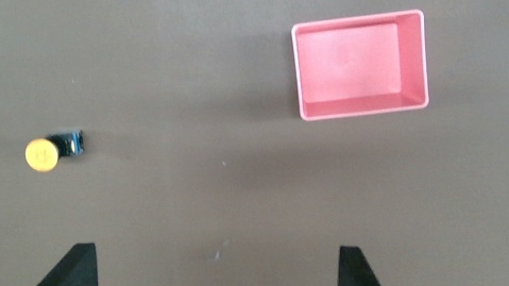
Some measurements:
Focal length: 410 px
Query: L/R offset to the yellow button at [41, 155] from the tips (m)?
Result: Left by 0.233 m
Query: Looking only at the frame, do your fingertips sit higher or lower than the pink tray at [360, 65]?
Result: Lower
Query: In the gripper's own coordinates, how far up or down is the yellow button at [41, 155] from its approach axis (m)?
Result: Down by 0.036 m
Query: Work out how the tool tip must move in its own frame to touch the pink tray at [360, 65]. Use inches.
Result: Right by 6.2 in / up by 2.8 in / forward by 14.6 in
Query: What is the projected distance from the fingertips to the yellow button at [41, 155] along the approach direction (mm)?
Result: 324 mm
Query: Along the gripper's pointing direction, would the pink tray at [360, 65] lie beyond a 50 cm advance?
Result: Nope
